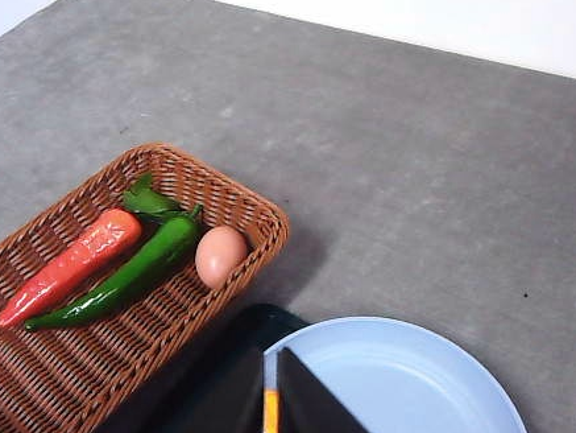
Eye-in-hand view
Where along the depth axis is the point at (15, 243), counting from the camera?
~48.5 cm
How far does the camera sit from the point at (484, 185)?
~56.1 cm
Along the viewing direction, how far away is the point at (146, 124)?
~69.2 cm
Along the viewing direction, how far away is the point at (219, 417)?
~8.9 cm
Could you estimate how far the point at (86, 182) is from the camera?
~52.7 cm
